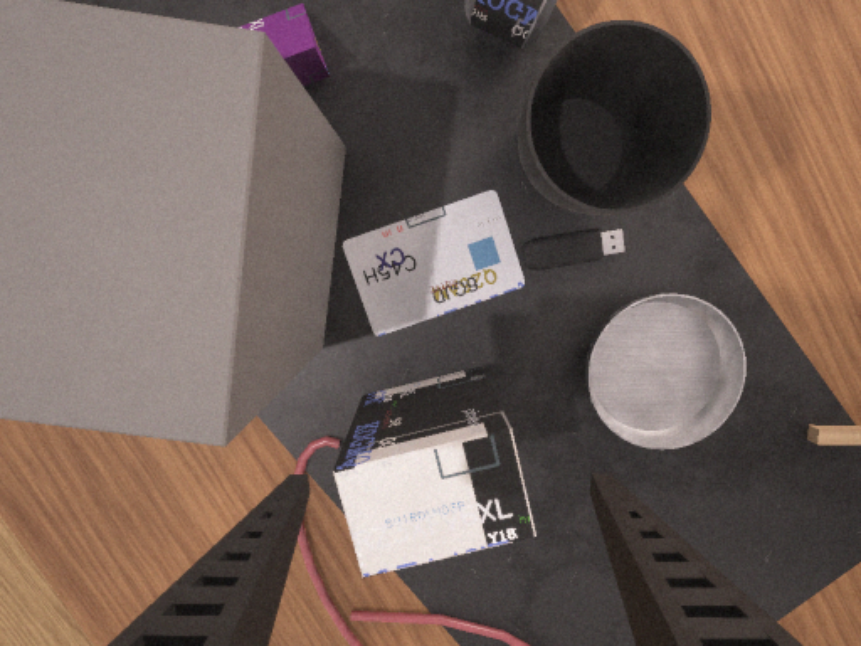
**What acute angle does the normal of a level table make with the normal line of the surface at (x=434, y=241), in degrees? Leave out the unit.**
0

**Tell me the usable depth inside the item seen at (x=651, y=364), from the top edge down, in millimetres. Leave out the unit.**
14

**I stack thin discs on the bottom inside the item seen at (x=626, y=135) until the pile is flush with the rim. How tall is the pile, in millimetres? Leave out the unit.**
63

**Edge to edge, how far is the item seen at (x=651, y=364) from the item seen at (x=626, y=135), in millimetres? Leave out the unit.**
50

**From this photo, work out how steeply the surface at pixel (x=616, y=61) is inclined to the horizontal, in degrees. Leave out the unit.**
81

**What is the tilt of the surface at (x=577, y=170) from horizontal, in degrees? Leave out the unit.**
0

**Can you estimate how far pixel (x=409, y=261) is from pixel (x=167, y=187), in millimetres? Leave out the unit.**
161

